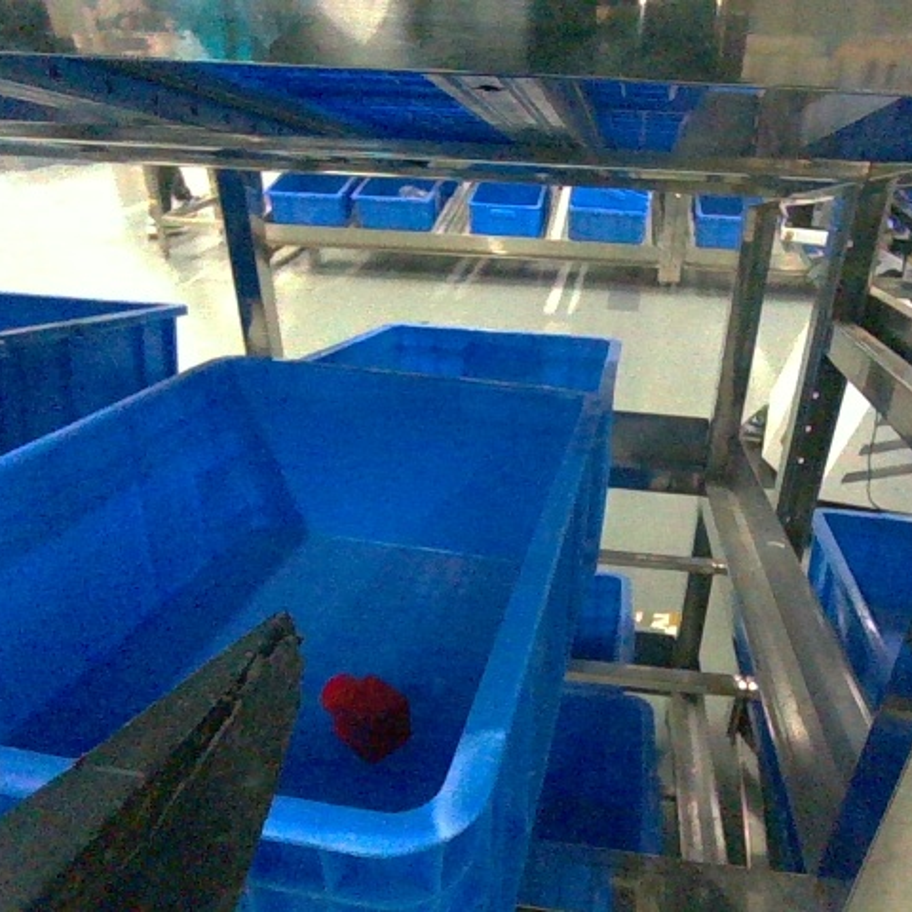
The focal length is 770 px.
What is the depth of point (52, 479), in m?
0.459
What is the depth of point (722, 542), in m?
0.857
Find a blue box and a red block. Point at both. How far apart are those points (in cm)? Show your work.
Blue box: at (86, 626), depth: about 50.2 cm
Red block: at (369, 711), depth: about 44.8 cm
Gap in the image plane: about 20.4 cm
Depth gap = 50.2 - 44.8 = 5.4 cm
Total distance = sqrt(gap in the image plane^2 + depth gap^2) = sqrt(20.4^2 + 5.4^2) = 21.1 cm
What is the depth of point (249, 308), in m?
1.054
